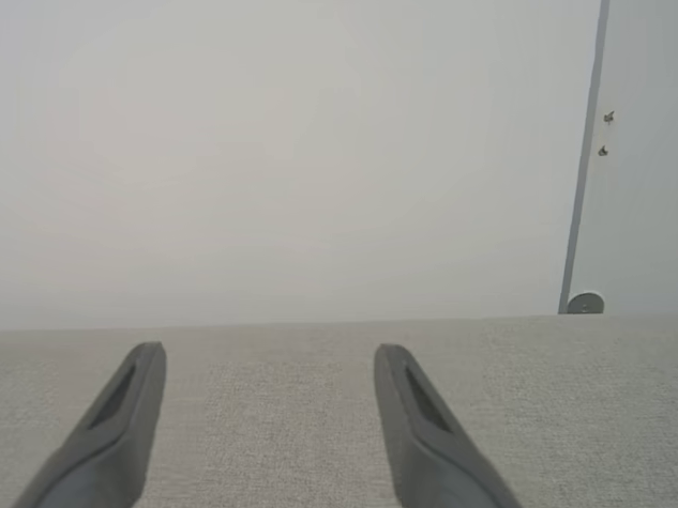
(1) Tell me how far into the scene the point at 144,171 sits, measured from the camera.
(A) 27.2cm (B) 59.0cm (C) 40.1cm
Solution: (B) 59.0cm
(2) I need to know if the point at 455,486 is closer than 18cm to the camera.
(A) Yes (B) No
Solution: (A) Yes
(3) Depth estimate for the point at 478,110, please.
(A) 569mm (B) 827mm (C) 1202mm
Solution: (A) 569mm
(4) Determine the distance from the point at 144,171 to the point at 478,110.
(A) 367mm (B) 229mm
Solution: (A) 367mm
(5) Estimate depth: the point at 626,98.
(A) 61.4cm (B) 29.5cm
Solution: (A) 61.4cm
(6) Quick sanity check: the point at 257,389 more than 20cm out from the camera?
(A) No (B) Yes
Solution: (B) Yes
